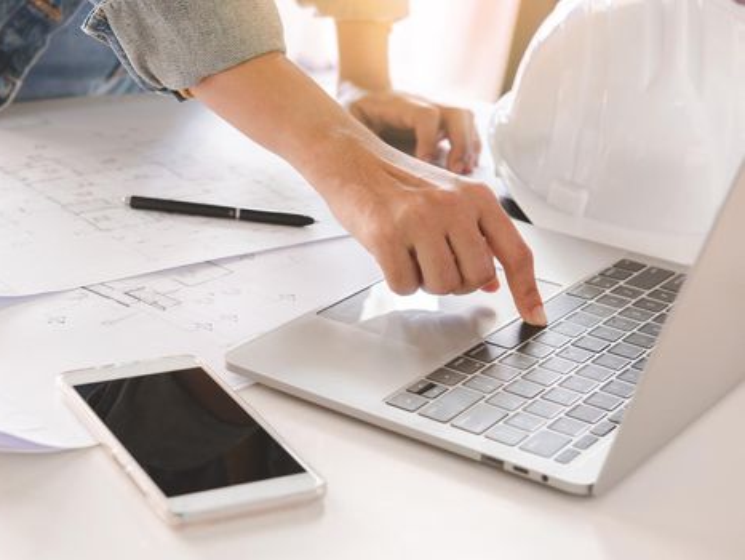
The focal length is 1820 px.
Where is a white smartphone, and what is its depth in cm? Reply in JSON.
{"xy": [187, 440], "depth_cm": 107.7}
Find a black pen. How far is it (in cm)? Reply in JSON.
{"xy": [221, 212], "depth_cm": 144.1}
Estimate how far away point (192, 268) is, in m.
1.343
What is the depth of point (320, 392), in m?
1.147
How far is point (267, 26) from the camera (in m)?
1.395
